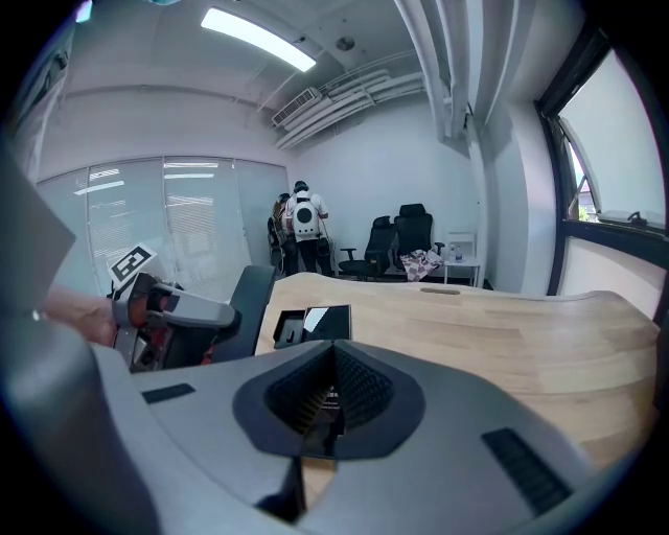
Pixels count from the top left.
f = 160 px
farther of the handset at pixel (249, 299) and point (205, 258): point (205, 258)
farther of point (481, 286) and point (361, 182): point (361, 182)
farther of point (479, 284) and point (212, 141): point (212, 141)
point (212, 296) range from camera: 6.7 ft
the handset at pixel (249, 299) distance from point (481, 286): 7.2 ft
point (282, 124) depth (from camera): 7.1 ft
